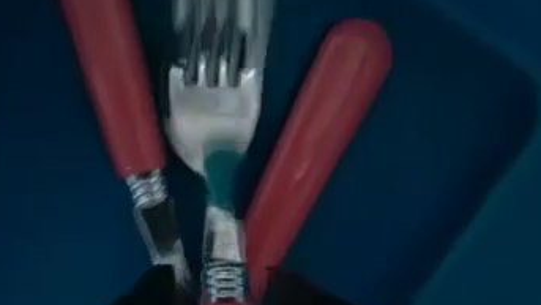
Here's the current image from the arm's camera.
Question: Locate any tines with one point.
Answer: <208, 92>

